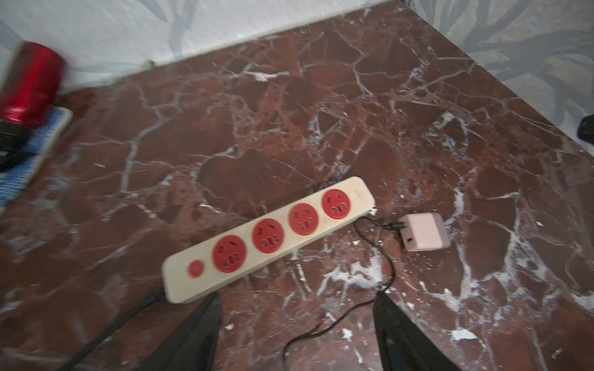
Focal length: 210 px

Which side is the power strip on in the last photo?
left
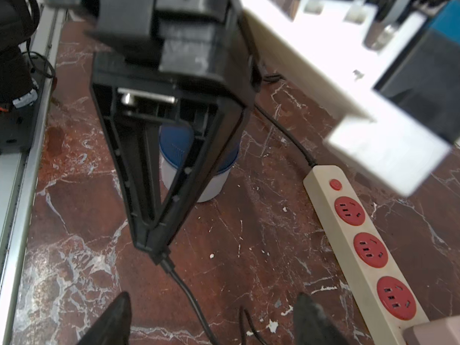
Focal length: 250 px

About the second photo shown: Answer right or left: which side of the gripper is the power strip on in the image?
right
